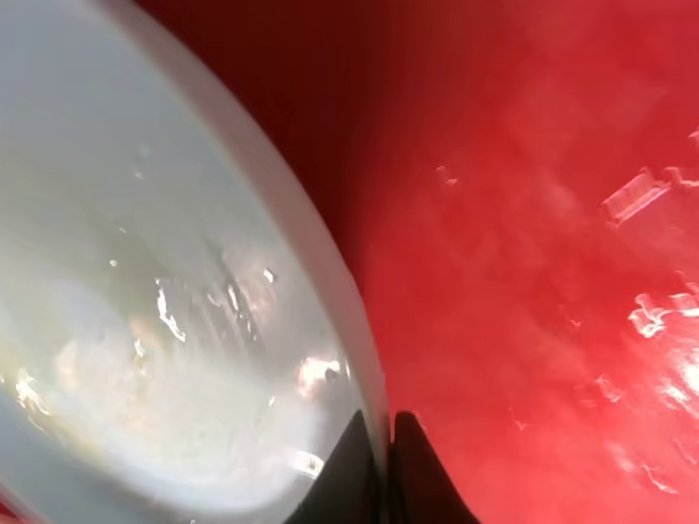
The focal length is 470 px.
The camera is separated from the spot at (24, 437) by 17.2 cm.
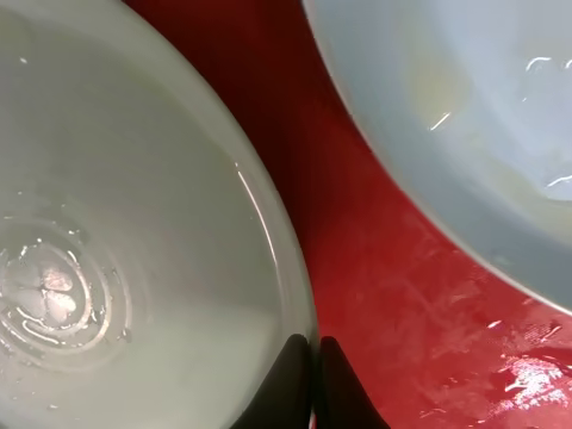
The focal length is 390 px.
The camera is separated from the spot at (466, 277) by 9.6 cm.
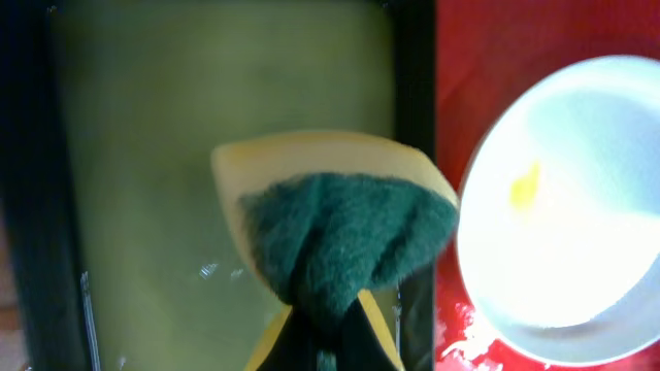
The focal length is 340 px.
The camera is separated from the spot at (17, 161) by 14.2 cm.
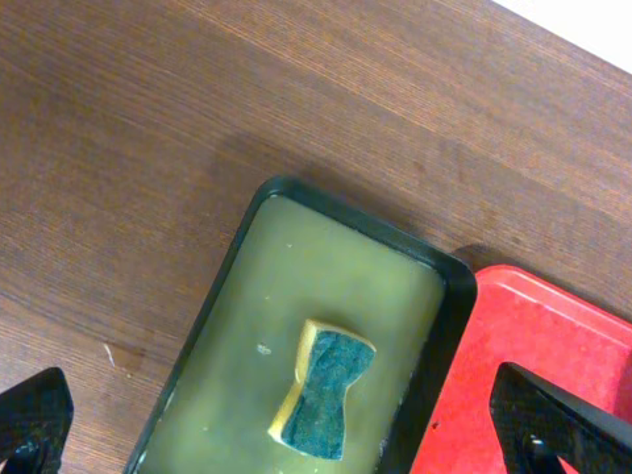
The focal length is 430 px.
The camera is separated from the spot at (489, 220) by 39.7 cm.
